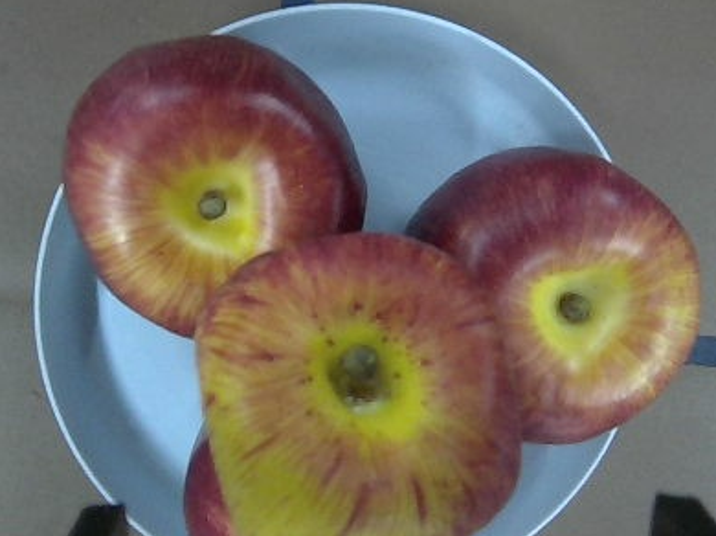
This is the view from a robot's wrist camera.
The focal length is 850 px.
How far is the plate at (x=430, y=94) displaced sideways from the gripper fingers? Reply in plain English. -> In the left-right direction, the plate is displaced from the claw by 2.0 cm to the right.
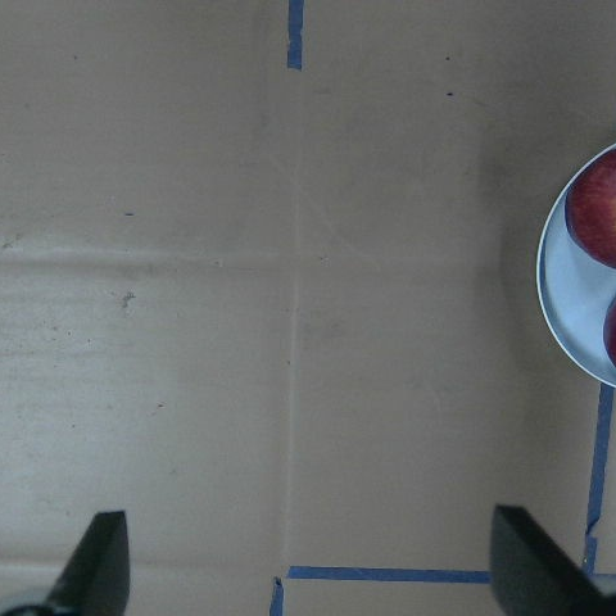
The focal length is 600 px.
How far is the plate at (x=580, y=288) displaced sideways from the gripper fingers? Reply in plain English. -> In the left-right direction, the plate is displaced from the claw by 20.9 cm to the right.
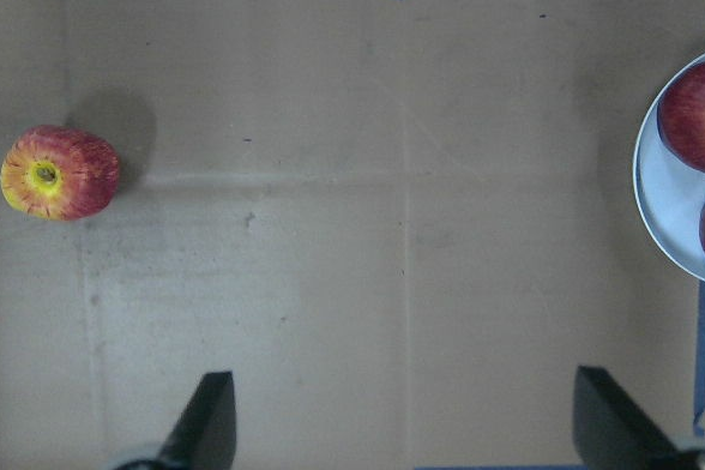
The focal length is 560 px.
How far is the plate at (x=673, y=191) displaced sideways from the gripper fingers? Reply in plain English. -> In the left-right direction, the plate is displaced from the claw by 21.9 cm to the right.
